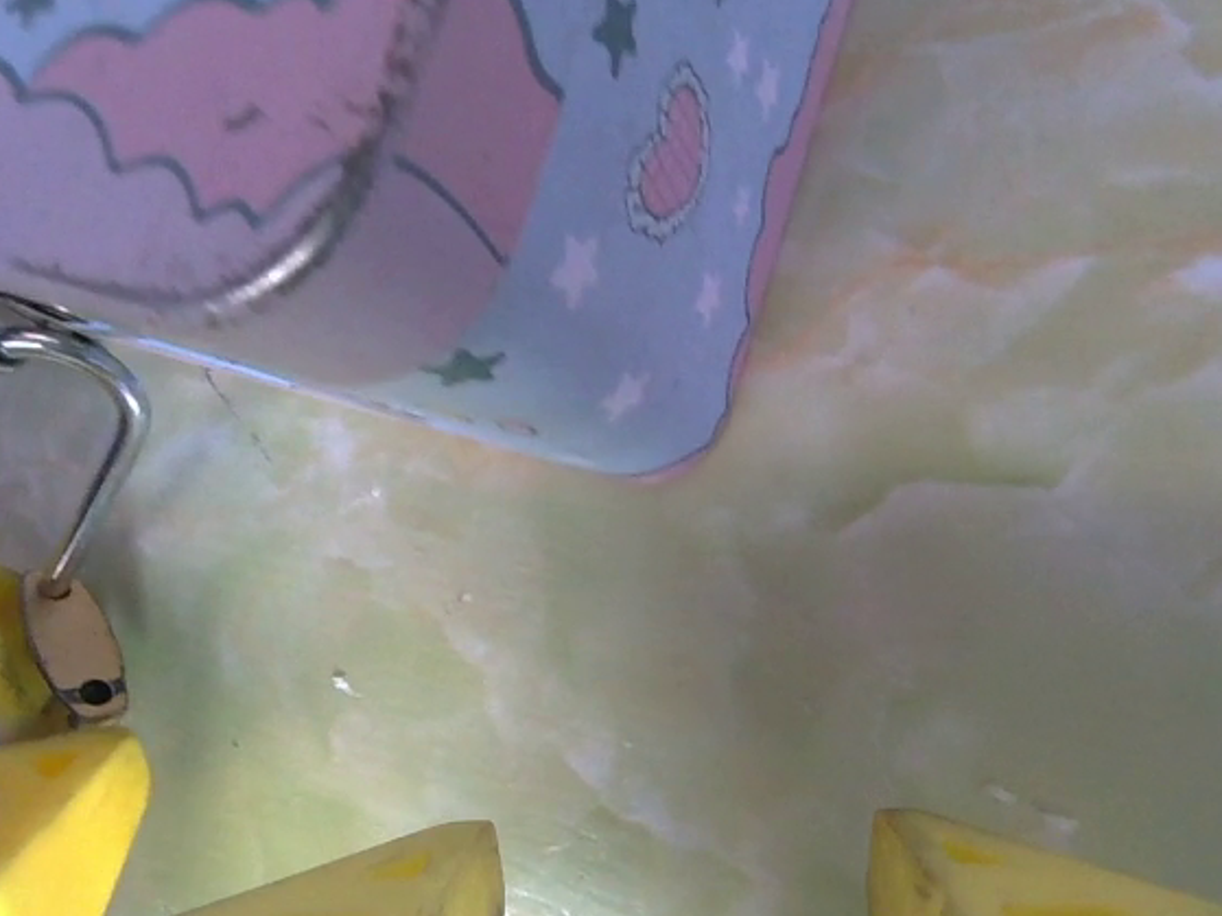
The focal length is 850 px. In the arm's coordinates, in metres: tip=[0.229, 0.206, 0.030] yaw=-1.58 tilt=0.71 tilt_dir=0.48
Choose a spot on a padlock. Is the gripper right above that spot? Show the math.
Padlock: pixel (47, 680)
Going straight down, the gripper lands at: (740, 827)
Gap right in the image ≈ -0.111 m
Gap up in the image ≈ 0.021 m
Image right, in the arm's axes = (cos(yaw), sin(yaw)) = (cos(-1.58), sin(-1.58)) = (-0.009, -1.000)
Image up, in the arm's axes = (-sin(yaw), cos(yaw)) = (1.000, -0.009)
Move = gap right × image right + gap up × image up = -0.111 × (-0.009, -1.000) + 0.021 × (1.000, -0.009) = (0.022, 0.111) m
Goal = tip + move = (0.229, 0.206) + (0.022, 0.111) = (0.251, 0.317) m
Length of the move = √(0.022² + 0.111²) = 0.113 m
Lined up (within 0.02 m)? 0.113 ≥ 0.02, so no
